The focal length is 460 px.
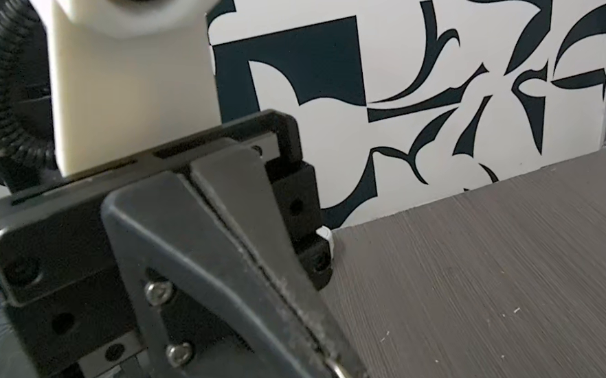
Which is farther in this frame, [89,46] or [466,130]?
[466,130]

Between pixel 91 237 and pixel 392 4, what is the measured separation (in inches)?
24.10

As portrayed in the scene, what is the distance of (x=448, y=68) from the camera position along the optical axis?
0.716m

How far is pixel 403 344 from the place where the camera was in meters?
0.535

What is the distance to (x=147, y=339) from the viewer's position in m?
0.148

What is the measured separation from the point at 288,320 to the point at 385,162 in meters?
0.692

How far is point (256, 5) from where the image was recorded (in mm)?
628

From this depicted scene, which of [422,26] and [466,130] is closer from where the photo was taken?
[422,26]

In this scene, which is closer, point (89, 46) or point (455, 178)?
point (89, 46)

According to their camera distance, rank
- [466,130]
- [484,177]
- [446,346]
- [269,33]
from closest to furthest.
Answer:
1. [446,346]
2. [269,33]
3. [466,130]
4. [484,177]

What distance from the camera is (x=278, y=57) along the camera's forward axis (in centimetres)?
66.5

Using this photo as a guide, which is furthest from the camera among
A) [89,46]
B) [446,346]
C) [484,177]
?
[484,177]

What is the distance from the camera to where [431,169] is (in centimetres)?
80.0

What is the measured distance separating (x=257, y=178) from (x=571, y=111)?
2.752 feet

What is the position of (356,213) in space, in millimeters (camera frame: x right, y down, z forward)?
(99, 39, 817)

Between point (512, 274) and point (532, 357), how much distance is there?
123 millimetres

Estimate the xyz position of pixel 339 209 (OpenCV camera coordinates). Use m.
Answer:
(0.067, 0.033, 0.807)

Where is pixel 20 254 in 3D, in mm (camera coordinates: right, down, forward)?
(-69, 15, 128)

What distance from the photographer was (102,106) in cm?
14.0

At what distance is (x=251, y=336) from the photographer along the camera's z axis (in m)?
0.109

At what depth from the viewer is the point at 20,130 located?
0.615 feet

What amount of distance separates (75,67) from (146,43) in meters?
0.018

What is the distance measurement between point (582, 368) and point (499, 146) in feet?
1.413
